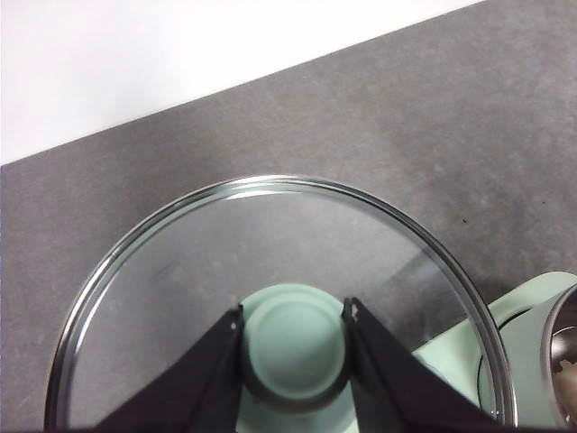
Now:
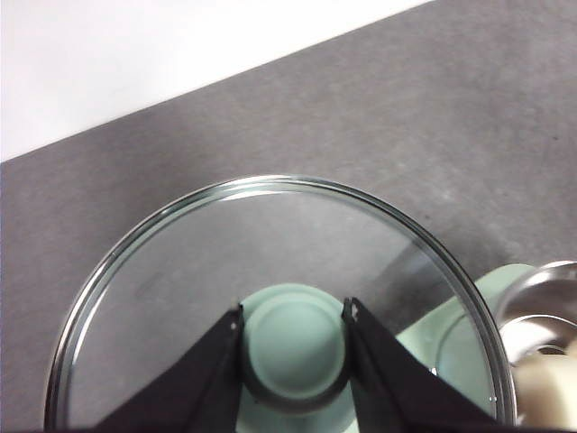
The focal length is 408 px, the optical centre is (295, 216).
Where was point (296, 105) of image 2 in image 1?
[333, 105]
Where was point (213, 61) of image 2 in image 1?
[254, 59]
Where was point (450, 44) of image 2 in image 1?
[488, 50]
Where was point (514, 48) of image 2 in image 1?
[552, 56]
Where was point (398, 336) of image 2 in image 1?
[437, 339]
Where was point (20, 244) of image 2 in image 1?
[64, 231]
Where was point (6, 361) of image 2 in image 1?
[49, 345]
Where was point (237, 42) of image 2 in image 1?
[279, 41]
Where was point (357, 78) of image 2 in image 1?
[395, 81]
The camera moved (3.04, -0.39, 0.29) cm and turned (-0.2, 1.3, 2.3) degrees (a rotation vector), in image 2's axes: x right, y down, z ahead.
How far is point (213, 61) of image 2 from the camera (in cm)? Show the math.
Same point in image 1: (254, 59)
Lens distortion: small
Without the rotation = (254, 59) rotated by (0.2, -1.3, -2.3) degrees = (238, 59)
Parallax in x = 238 − 213 = 25 px
Pixels from centre = 238 − 295 = -57 px
Depth = (focal length × move right − pixels from centre × move ahead) ÷ parallax = (408 × 3.04 − (-57) × 0.29) ÷ 25 = (1240.32 − (-16.53)) ÷ 25 = 1256.85 ÷ 25 = 50.3 cm
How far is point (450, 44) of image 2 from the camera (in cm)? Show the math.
Same point in image 1: (488, 50)
Lens distortion: small
Without the rotation = (488, 50) rotated by (0.2, -1.3, -2.3) degrees = (470, 43)
Parallax in x = 470 − 450 = 20 px
Pixels from centre = 470 − 295 = 175 px
Depth = (focal length × move right − pixels from centre × move ahead) ÷ parallax = (408 × 3.04 − 175 × 0.29) ÷ 20 = (1240.32 − 50.75) ÷ 20 = 1189.57 ÷ 20 = 59.5 cm
